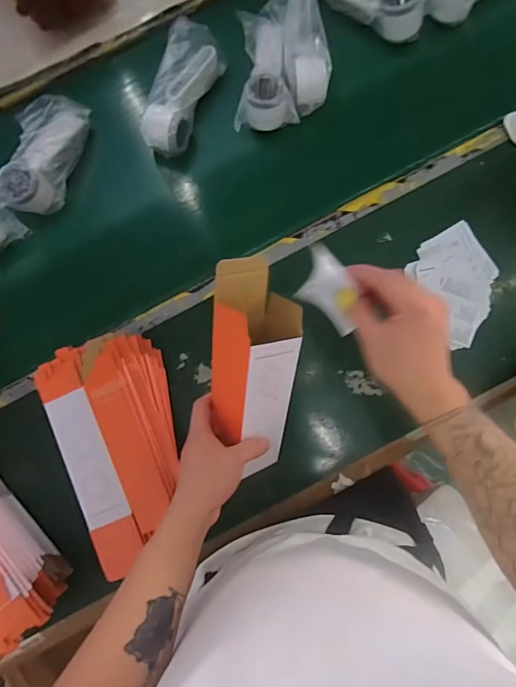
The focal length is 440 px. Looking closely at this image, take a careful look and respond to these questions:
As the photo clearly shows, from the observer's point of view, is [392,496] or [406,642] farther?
[392,496]

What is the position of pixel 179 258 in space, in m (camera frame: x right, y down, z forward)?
(-0.142, -0.153, 0.792)

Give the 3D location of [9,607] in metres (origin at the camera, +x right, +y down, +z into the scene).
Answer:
(-0.294, 0.314, 0.521)

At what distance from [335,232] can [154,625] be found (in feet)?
1.705

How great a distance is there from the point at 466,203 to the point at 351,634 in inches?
22.95

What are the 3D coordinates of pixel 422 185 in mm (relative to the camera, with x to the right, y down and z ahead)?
(237, -228, 634)

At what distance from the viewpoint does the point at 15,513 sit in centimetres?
58.8

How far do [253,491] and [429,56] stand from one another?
2.328ft

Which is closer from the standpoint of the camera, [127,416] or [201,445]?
[201,445]

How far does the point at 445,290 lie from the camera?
605mm

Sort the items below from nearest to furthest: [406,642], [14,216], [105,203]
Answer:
[406,642], [14,216], [105,203]

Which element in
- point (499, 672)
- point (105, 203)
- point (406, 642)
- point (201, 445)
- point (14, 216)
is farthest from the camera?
point (105, 203)

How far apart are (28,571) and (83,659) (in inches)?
9.54

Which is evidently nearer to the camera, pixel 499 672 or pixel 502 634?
pixel 499 672

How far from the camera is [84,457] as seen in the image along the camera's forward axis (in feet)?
1.900

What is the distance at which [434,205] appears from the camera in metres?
0.632

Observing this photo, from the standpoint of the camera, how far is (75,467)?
1.885 feet

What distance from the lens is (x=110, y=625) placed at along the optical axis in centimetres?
37.0

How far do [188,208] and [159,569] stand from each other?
58.1 centimetres

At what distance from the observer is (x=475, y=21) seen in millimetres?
666

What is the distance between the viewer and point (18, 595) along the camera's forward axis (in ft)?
1.715

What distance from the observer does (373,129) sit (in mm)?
748

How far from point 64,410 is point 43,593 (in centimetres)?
22.4
